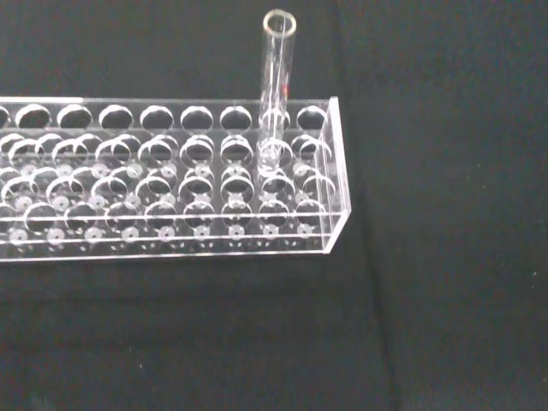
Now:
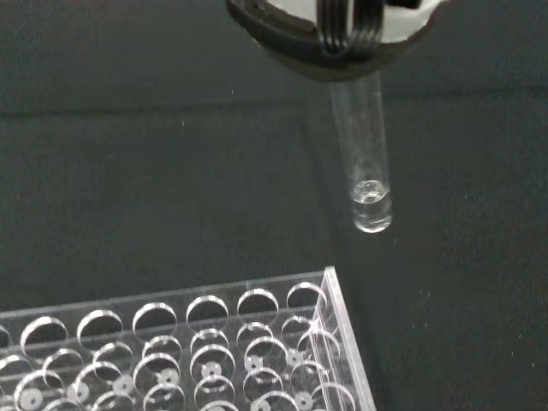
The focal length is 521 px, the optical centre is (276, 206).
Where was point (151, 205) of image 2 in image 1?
[191, 35]
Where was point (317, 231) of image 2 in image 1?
[330, 71]
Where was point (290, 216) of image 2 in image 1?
[309, 55]
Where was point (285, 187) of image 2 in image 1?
[307, 30]
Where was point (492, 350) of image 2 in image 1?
[457, 176]
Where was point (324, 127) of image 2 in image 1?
out of view
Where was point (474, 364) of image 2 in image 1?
[440, 184]
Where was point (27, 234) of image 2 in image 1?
[90, 50]
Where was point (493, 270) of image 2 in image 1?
[474, 115]
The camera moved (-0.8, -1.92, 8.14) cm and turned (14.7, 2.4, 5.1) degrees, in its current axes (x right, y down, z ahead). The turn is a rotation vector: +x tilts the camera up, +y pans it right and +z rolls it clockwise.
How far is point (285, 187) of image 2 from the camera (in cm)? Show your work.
Match in image 1: (307, 30)
Lens distortion: small
With the camera's turn undone = (307, 30) rotated by (-14.7, -2.4, -5.1) degrees = (275, 169)
Parallax in y = 169 - 187 = -18 px
Pixels from centre = 169 - 206 = -37 px
Depth = (focal length × move down - pixels from centre × move ahead) / parallax = (521 × (-1.92) - (-37) × 8.14) / (-18) = (-1000.32 - (-301.18)) / (-18) = -699.14 / (-18) = 38.8 cm
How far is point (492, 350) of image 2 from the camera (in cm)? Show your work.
Match in image 1: (457, 176)
Lens distortion: small
With the camera's turn undone = (457, 176) rotated by (-14.7, -2.4, -5.1) degrees = (438, 295)
Parallax in y = 295 - 350 = -55 px
Pixels from centre = 295 - 206 = 89 px
Depth = (focal length × move down - pixels from centre × move ahead) / parallax = (521 × (-1.92) - 89 × 8.14) / (-55) = (-1000.32 - 724.46) / (-55) = -1724.78 / (-55) = 31.4 cm
